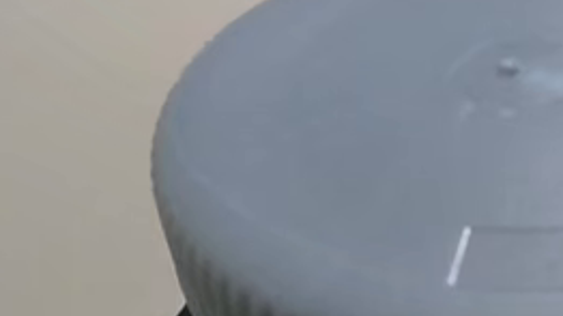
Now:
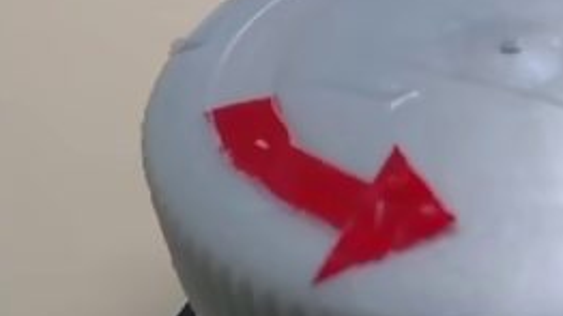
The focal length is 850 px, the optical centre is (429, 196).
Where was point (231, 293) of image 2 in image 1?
on the gripper
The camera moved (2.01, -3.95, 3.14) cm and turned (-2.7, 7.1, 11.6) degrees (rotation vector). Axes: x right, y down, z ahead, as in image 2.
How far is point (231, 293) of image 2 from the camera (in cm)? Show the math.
Same point in image 1: it moves with the camera, so can't triangulate
Depth ≈ 6.1 cm
